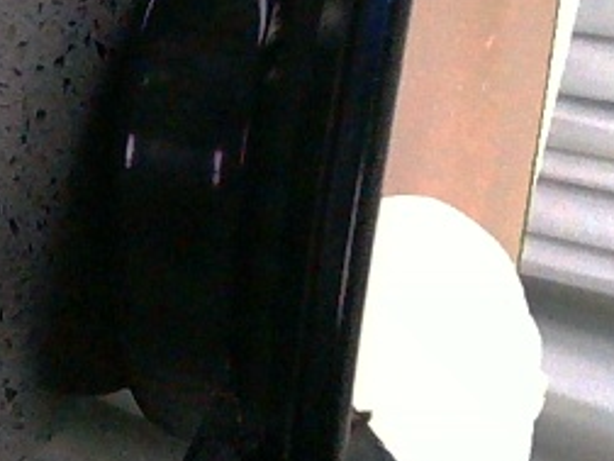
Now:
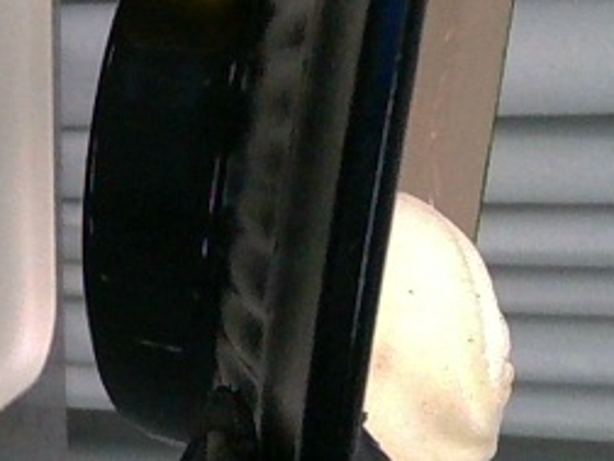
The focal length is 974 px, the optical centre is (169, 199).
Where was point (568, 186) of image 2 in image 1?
out of view
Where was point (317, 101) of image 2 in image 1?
on the gripper
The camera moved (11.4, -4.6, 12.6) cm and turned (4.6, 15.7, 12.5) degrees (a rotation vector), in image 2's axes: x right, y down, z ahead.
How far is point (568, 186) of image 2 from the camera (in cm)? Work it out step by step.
Match in image 1: out of view, so can't triangulate
Estimated depth ≈ 43.3 cm
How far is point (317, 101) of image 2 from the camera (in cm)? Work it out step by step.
Match in image 1: it moves with the camera, so can't triangulate
Estimated depth ≈ 8.0 cm
